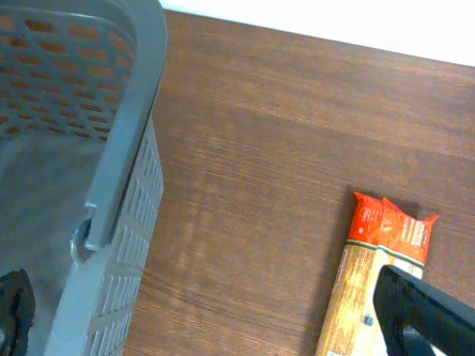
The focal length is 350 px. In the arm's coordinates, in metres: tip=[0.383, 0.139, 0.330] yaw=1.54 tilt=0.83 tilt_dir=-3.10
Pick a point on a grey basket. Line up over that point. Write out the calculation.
Grey basket: at (14, 57)
Going straight down, the gripper lands at: (226, 297)
Error right in the image ≈ -0.189 m
Error up in the image ≈ 0.202 m
Image right, in the arm's axes = (cos(yaw), sin(yaw)) = (cos(1.54), sin(1.54)) = (0.031, 1.000)
Image up, in the arm's axes = (-sin(yaw), cos(yaw)) = (-1.000, 0.031)
Move = error right * image right + error up * image up = -0.189 * (0.031, 1.000) + 0.202 * (-1.000, 0.031) = (-0.208, -0.183) m
Goal = tip + move = (0.383, 0.139) + (-0.208, -0.183) = (0.175, -0.044) m
Distance to move = sqrt((-0.208)^2 + (-0.183)^2) = 0.277 m
Lined up before the move (within 0.02 m)? 0.277 >= 0.02, so no
